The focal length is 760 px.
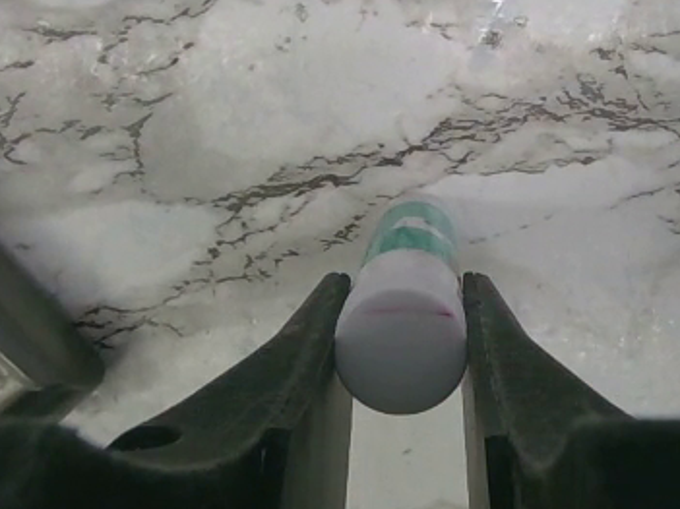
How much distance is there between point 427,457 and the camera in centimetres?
20.0

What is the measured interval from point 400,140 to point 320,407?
0.315 feet

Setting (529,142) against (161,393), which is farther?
(161,393)

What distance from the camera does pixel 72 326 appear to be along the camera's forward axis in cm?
19.6

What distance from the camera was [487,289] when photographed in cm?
13.2

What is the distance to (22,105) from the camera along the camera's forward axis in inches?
7.44

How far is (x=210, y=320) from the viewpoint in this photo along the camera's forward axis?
0.197 m

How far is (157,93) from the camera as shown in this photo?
0.610ft

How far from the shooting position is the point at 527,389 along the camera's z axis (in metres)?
0.087

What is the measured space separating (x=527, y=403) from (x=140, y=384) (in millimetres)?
139

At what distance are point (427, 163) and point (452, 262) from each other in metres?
0.042

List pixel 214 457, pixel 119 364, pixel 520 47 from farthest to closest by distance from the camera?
pixel 119 364 > pixel 520 47 > pixel 214 457

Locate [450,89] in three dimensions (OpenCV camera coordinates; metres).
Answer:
(0.027, -0.040, 0.180)

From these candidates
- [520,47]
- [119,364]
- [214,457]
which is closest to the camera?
[214,457]

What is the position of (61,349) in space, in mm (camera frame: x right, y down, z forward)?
(-63, 21, 185)

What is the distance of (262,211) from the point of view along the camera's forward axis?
0.190m

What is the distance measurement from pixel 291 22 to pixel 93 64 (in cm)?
4.8

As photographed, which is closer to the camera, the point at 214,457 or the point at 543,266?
the point at 214,457

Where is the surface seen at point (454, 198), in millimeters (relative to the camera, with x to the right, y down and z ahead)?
(28, -14, 185)

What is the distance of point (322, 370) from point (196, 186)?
98 mm

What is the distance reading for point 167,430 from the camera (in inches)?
3.19

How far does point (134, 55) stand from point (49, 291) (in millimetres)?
62
